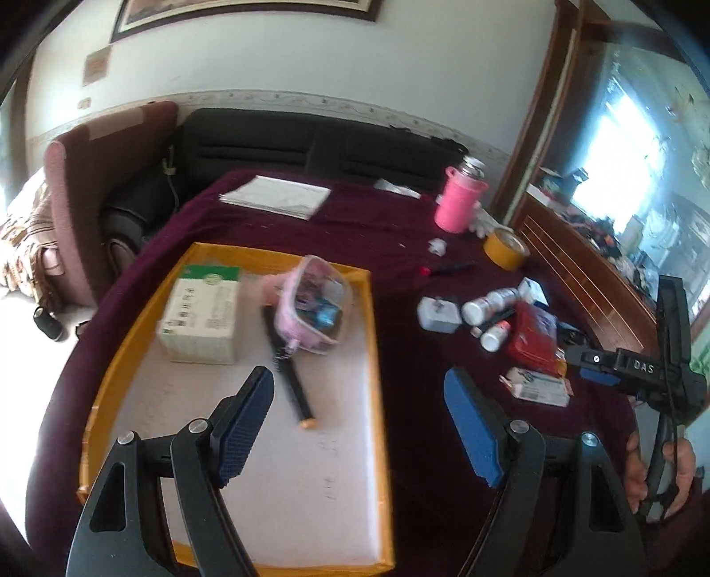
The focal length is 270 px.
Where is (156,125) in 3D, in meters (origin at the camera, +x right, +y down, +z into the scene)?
(-1.119, -0.978, 0.991)

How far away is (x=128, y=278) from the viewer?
26.1 centimetres

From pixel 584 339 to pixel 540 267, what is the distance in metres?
0.296

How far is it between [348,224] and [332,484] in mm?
438

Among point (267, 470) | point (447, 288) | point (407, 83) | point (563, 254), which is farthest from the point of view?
point (407, 83)

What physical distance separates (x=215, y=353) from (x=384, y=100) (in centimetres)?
178.4

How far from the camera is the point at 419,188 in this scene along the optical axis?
1529mm

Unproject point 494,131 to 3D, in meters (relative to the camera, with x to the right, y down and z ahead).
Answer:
(1.003, -1.218, 1.514)

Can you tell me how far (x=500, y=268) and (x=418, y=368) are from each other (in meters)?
0.378

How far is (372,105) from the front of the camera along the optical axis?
4.617 ft

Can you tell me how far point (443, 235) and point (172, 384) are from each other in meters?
0.565

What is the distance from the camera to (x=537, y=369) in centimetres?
30.2

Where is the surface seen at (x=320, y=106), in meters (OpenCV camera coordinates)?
(-0.220, -1.194, 1.374)

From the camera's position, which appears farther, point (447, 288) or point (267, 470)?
point (447, 288)

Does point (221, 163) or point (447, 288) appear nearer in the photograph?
point (447, 288)

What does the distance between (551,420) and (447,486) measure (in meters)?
0.185

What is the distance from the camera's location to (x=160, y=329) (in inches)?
7.79

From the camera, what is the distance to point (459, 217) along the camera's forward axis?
1.909ft

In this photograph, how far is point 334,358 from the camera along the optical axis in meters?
0.270

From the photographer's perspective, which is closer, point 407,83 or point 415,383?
point 415,383

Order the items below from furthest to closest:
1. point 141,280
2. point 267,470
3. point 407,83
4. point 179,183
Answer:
point 407,83 → point 179,183 → point 141,280 → point 267,470

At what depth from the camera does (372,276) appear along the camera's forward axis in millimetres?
399

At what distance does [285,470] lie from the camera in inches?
7.04
